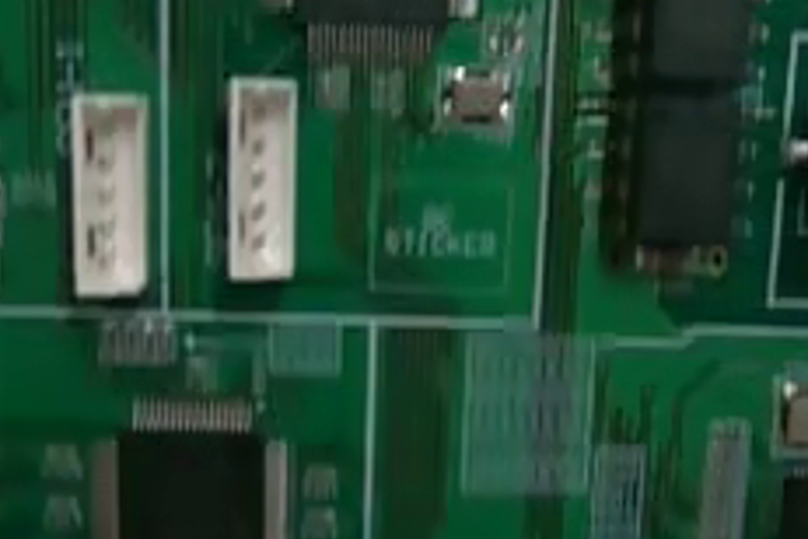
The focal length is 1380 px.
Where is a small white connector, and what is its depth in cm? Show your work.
Location: (257, 120)
Edges: (262, 78), (262, 281)
Apparent size = 281 − 78 = 203 px
Physical size ≈ 1.3 cm
Distance from the camera = focal length × physical size ÷ apparent size = 1380 × 1.3 ÷ 203 = 8.8 cm
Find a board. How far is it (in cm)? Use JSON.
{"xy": [550, 43], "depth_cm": 8.9}
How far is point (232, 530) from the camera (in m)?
0.10
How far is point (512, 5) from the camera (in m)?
0.09
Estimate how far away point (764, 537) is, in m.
0.10
